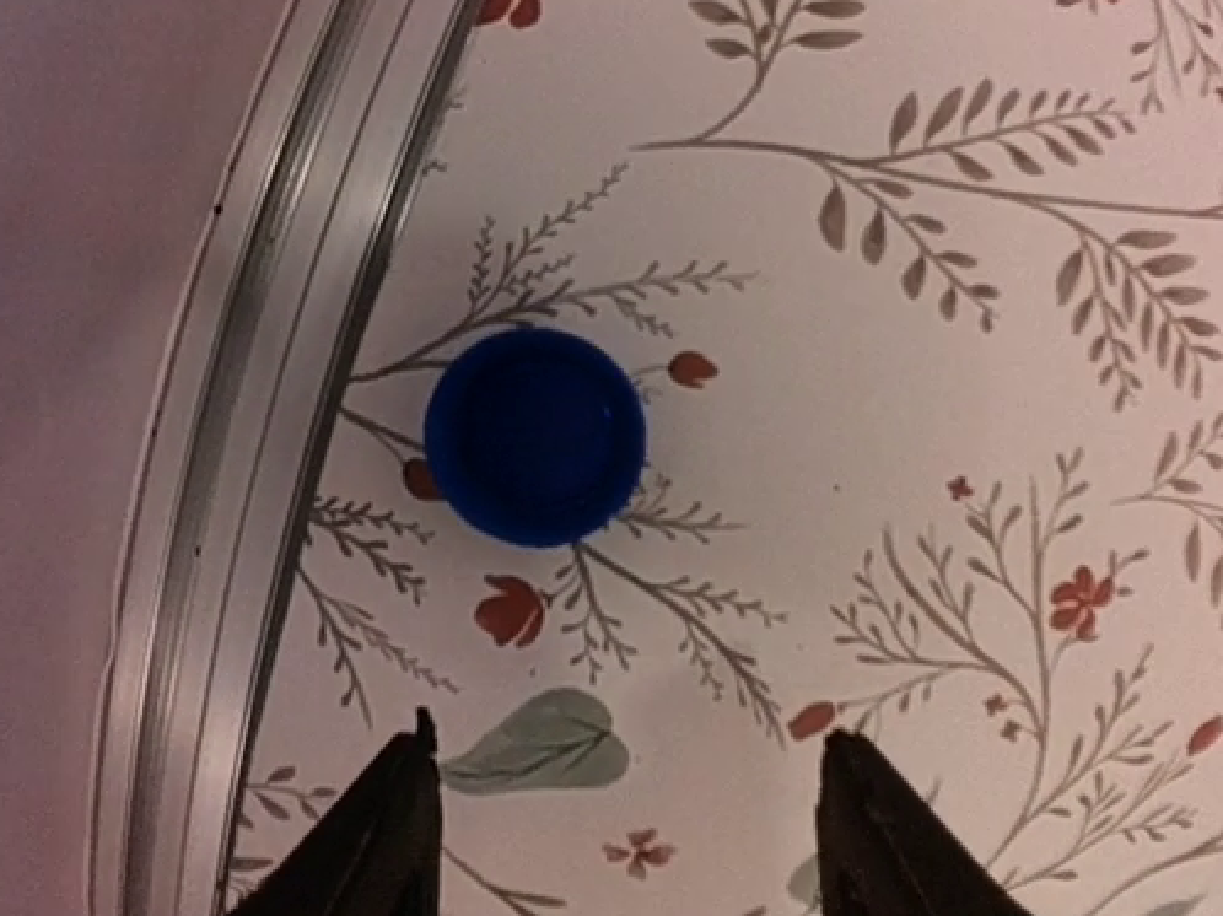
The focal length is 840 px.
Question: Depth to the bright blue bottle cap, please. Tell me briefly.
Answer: The bright blue bottle cap has a depth from the camera of 11.8 cm.

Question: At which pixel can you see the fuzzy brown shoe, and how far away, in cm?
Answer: I don't see a fuzzy brown shoe.

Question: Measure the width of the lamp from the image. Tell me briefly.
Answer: I can't tell, because I don't see any lamp.

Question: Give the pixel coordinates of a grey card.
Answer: This image doesn't seem to have a grey card in it.

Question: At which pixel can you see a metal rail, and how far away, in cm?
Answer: 303,362, 13.0 cm

